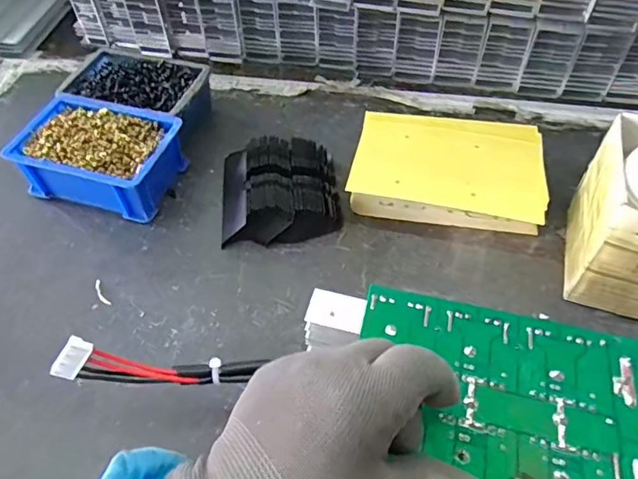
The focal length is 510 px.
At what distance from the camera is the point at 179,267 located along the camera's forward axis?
1.486ft

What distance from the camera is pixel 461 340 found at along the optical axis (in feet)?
1.01

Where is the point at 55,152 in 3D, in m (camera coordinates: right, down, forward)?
(-0.254, -0.084, 0.477)

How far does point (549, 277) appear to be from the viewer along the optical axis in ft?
1.47

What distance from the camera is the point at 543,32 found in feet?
1.87

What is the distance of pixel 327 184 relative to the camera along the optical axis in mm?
483

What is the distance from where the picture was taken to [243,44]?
0.66 meters

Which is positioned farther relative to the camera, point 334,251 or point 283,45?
point 283,45

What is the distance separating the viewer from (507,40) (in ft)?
1.91

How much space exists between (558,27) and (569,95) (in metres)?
0.09

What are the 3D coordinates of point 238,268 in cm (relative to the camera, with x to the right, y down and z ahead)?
(-7.2, 2.6, 45.1)

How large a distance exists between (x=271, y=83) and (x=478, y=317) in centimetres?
43.8

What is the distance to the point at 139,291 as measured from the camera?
43.4 cm

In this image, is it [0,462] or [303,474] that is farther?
[0,462]

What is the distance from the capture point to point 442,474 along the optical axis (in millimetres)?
235

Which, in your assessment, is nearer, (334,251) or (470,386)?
(470,386)

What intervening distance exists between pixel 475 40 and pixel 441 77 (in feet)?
0.19

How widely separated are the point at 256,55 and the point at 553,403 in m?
0.56

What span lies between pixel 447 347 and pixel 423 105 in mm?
380

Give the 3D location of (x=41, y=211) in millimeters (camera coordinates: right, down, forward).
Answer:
(-278, -29, 497)

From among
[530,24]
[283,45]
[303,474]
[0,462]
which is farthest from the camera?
[283,45]

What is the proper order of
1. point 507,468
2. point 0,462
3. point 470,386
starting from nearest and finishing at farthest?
point 507,468 → point 470,386 → point 0,462

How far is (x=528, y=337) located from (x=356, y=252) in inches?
7.34
